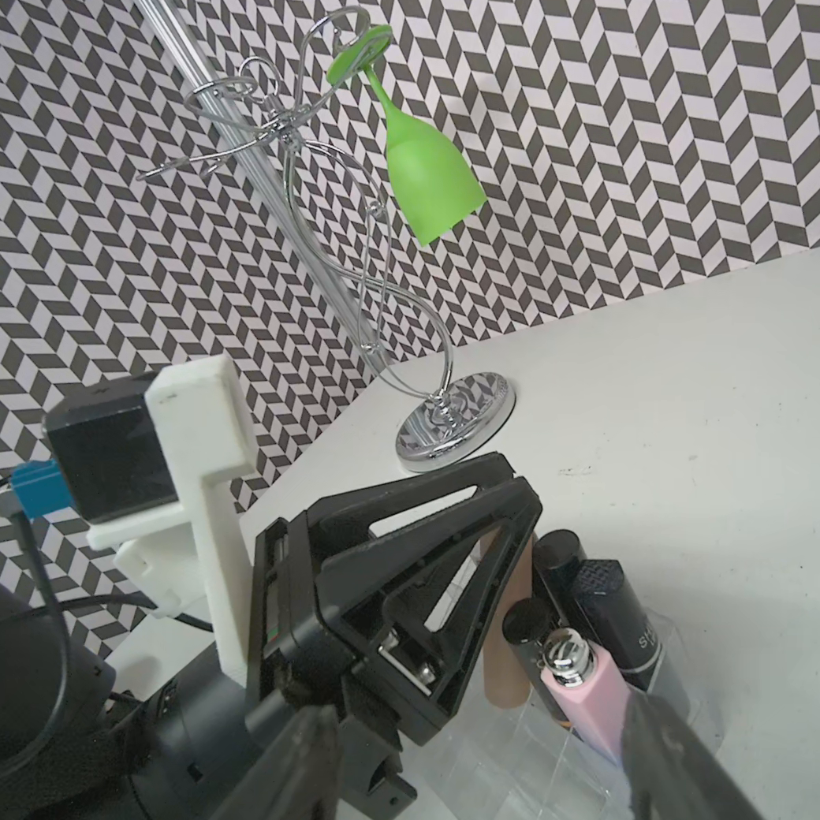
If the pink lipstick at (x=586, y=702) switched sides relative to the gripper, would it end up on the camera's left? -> yes
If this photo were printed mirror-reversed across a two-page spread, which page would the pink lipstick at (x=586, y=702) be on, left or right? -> left
